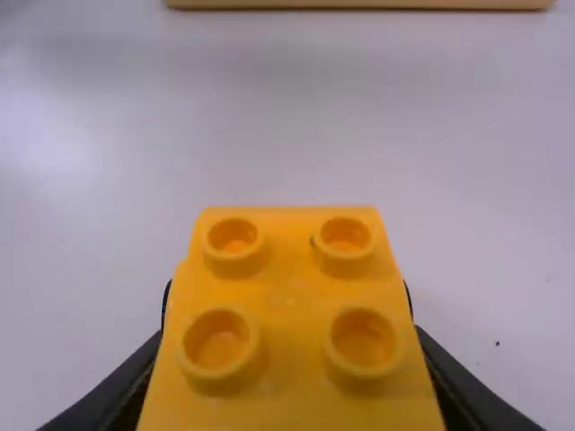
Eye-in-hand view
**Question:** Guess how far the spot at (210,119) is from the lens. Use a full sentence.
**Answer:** The camera is separated from the spot at (210,119) by 197 mm.

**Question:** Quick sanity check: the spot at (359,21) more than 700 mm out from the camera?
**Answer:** No

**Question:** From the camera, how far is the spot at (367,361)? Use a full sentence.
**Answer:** Seen from the camera, the spot at (367,361) lies at a depth of 62 mm.

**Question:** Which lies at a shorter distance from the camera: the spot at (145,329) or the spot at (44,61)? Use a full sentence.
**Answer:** For the spot at (145,329) versus the spot at (44,61), closer to the camera is the spot at (145,329).

